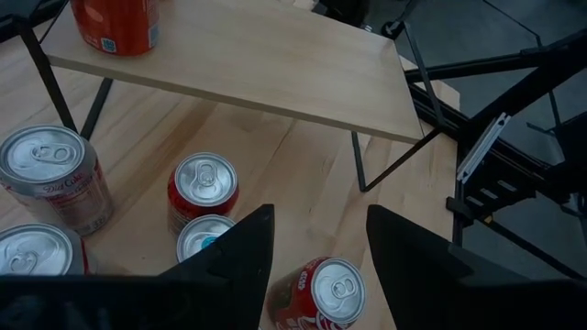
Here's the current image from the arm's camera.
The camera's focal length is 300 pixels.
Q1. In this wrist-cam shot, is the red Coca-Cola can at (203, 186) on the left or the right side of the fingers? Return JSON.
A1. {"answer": "left"}

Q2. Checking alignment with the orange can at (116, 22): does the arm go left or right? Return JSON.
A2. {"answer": "left"}

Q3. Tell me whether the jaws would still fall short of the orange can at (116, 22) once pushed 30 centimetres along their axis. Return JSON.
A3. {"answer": false}

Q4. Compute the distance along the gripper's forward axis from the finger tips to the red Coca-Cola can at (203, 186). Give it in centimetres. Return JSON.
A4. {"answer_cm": 14.4}

